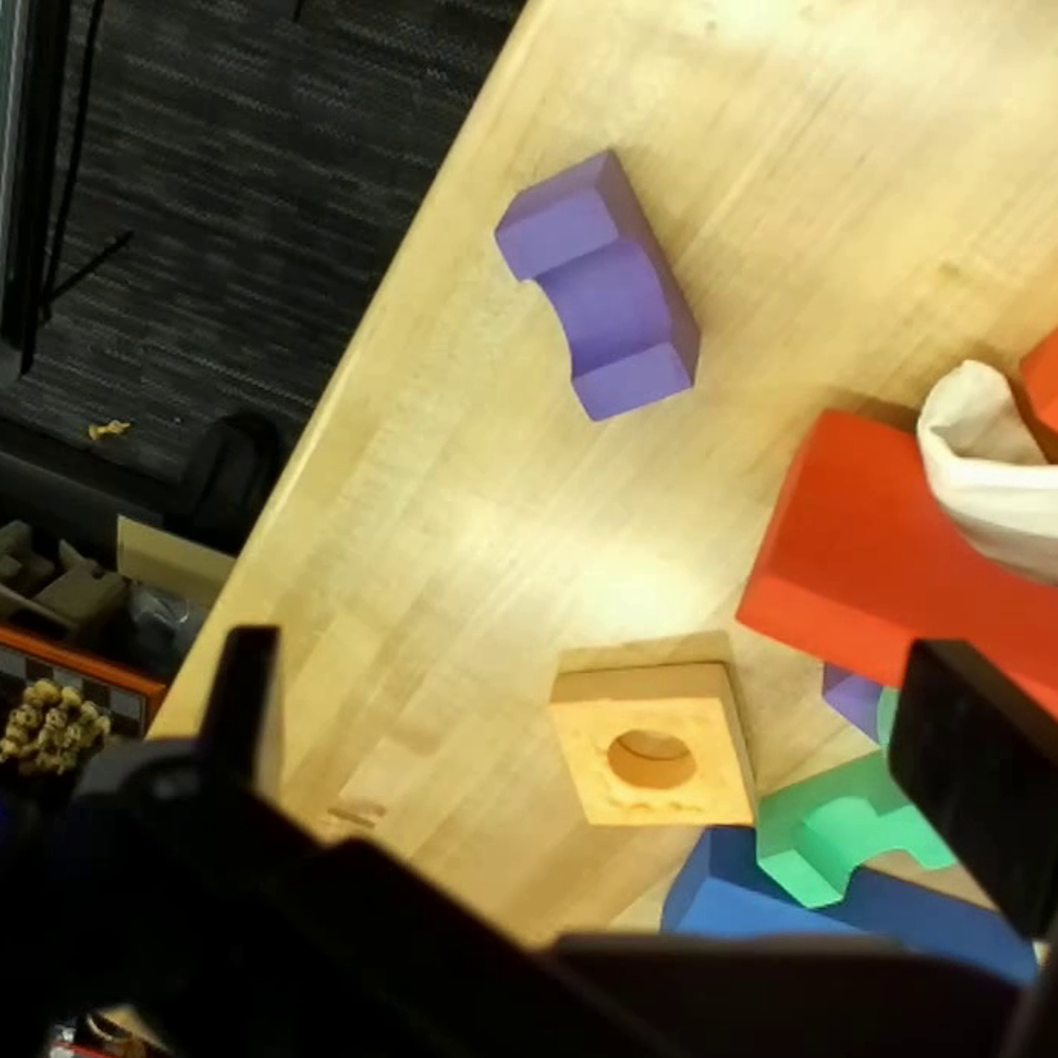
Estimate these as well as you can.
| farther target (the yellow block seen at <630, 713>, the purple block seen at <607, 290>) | yellow block |
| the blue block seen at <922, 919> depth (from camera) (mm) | 517 |
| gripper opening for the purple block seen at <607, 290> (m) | 0.040 |
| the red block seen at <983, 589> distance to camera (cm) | 35.6 |
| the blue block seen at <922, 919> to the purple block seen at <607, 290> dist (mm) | 339 |
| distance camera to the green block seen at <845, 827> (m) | 0.494 |
